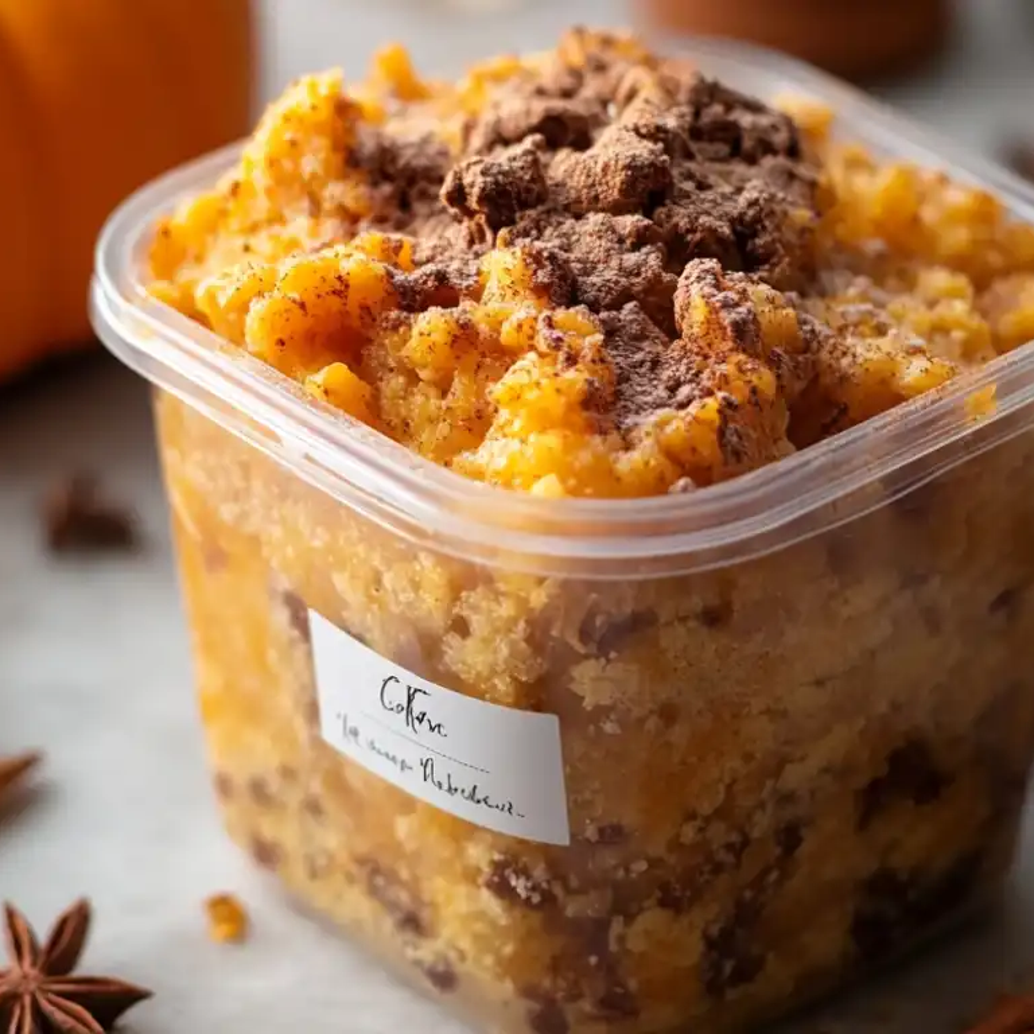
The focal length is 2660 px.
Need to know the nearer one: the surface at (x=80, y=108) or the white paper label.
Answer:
The white paper label is closer to the camera.
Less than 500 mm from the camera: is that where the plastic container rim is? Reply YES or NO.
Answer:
YES
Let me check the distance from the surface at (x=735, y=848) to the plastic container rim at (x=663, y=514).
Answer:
Straight line: 57 mm.
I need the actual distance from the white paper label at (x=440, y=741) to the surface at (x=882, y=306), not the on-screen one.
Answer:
It comes to 88 mm.
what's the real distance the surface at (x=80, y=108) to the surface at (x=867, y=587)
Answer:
~216 mm
